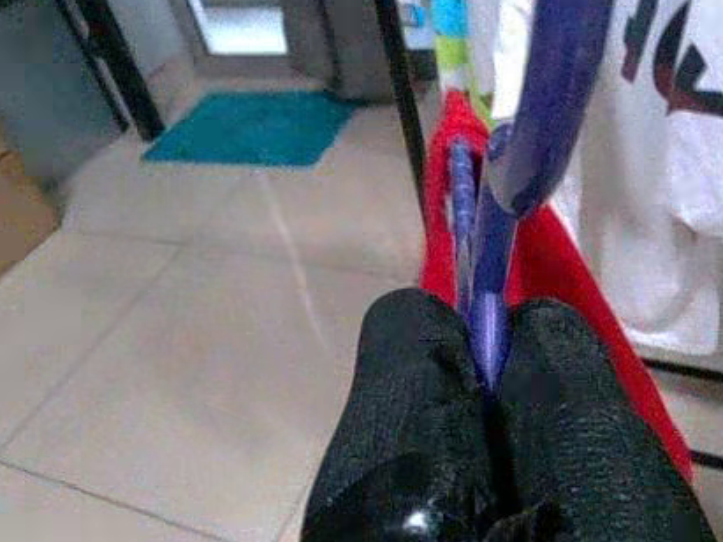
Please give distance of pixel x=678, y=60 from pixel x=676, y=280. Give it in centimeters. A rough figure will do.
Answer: 23 centimeters.
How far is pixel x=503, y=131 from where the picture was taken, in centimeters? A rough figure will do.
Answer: 7 centimeters.
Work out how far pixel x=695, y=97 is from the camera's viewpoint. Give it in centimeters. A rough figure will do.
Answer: 50 centimeters.
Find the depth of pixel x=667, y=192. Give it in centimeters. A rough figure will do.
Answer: 54 centimeters.
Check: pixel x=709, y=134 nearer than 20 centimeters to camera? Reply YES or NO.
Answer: NO.
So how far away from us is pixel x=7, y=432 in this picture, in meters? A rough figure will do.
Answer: 1.18 meters.
